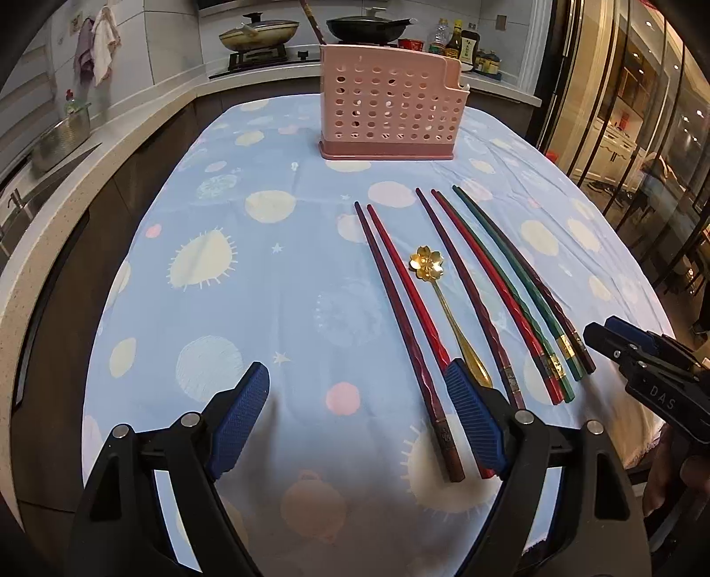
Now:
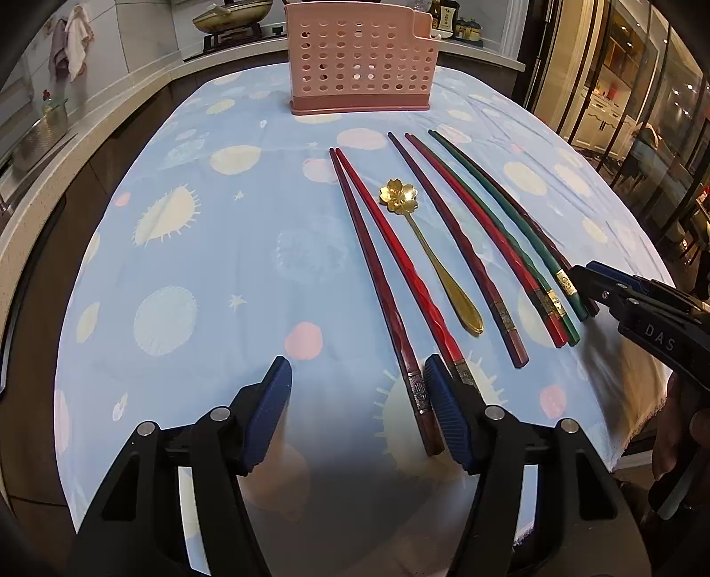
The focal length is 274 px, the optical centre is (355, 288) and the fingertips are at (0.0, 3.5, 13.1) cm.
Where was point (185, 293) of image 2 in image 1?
[228, 344]
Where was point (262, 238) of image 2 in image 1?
[302, 297]
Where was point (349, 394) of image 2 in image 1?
[381, 444]
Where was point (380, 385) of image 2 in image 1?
[407, 438]
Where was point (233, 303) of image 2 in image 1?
[277, 360]
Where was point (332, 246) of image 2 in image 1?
[368, 312]
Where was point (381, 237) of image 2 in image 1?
[410, 302]
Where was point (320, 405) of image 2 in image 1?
[355, 451]
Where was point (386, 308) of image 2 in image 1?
[417, 366]
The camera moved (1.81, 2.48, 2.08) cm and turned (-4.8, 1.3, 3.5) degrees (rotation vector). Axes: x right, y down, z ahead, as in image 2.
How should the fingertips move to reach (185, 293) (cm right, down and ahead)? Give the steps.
In image 1: (228, 344)
Lens distortion: too large to triangulate
Depth by eye ~ 14.0 cm
Right of the camera ~ -10.1 cm
Down from the camera ~ 0.3 cm
From the fingertips = (right, down, depth) - fingertips = (-10.1, 0.3, 14.0) - (0.0, 3.5, 13.1) = (-10.1, -3.2, 0.9) cm
Would the fingertips close on that exact spot? no
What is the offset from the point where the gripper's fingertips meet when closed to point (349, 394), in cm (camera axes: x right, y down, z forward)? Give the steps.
In image 1: (381, 444)
Lens distortion: too large to triangulate
Depth by eye ~ 11.6 cm
Right of the camera ~ -0.3 cm
Down from the camera ~ 4.8 cm
From the fingertips = (right, down, depth) - fingertips = (-0.3, 4.8, 11.6) - (0.0, 3.5, 13.1) = (-0.3, 1.3, -1.5) cm
Would the fingertips close on that exact spot? yes
